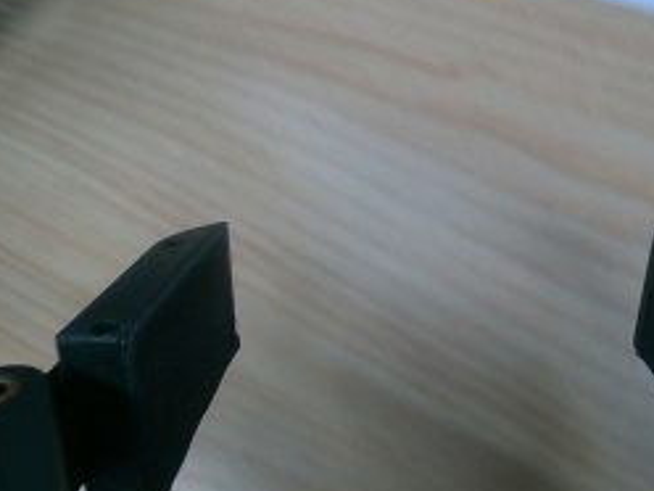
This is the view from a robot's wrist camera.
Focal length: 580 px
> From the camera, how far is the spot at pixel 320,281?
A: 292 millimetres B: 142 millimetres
B: 142 millimetres
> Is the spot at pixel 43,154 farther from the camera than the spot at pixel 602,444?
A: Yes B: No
A: Yes
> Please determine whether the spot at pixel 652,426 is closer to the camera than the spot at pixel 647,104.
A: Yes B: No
A: Yes
